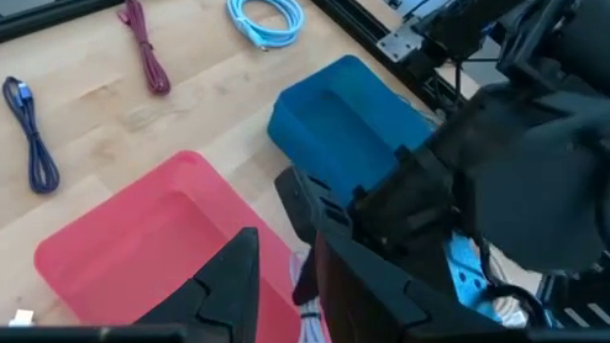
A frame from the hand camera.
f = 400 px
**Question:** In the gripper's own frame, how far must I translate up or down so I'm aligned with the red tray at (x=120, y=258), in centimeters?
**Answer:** down: 17 cm

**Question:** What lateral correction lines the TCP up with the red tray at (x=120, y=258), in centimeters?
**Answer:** left: 14 cm

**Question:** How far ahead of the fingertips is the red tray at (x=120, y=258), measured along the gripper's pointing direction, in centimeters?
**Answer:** 25 cm

